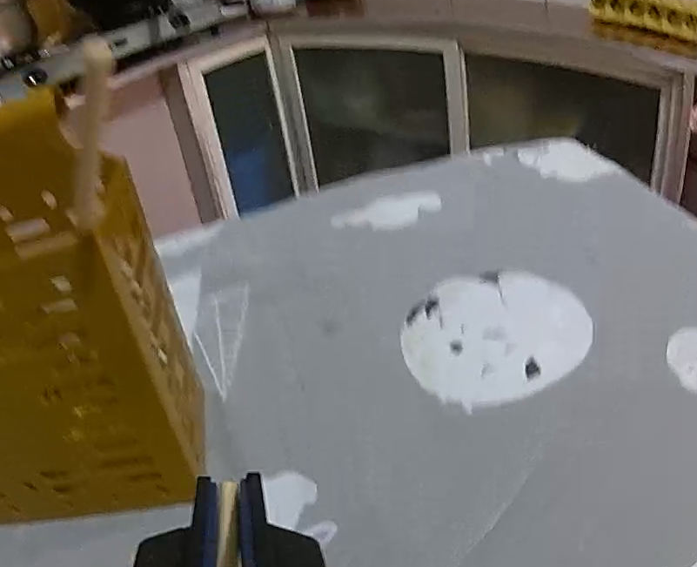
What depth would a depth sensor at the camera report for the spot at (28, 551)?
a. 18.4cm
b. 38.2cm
a. 18.4cm
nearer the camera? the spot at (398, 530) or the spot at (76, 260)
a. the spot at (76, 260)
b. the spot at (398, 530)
a. the spot at (76, 260)
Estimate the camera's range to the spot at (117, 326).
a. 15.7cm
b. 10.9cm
a. 15.7cm
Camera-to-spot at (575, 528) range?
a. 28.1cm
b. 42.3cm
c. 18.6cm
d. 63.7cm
c. 18.6cm
